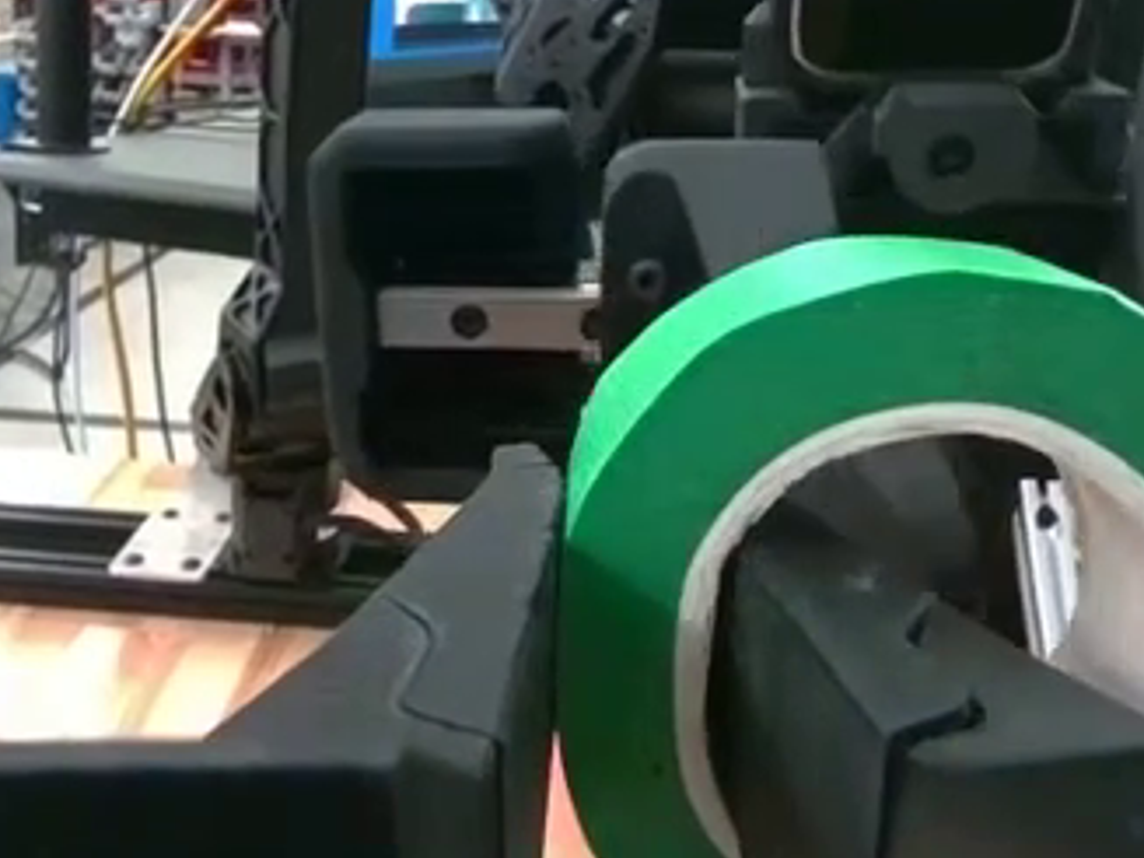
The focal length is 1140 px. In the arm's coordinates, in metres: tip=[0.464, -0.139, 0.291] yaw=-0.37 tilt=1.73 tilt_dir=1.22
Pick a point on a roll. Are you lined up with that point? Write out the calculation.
Roll: at (932, 425)
Going straight down, the gripper lands at: (625, 505)
Gap right in the image: about 0.021 m
Gap up in the image: about -0.018 m (measured parallel to the ground, though from here the point appears above the landing spot)
Image right, in the arm's axes = (cos(yaw), sin(yaw)) = (cos(-0.37), sin(-0.37)) = (0.932, -0.362)
Image up, in the arm's axes = (-sin(yaw), cos(yaw)) = (0.362, 0.932)
Move = gap right * image right + gap up * image up = 0.021 * (0.932, -0.362) + (-0.018) * (0.362, 0.932) = (0.013, -0.024) m
New position = tip + move = (0.464, -0.139) + (0.013, -0.024) = (0.477, -0.163) m
Length of the move = sqrt(0.013^2 + (-0.024)^2) = 0.027 m
Lined up (within 0.02 m)? 0.027 >= 0.02, so no
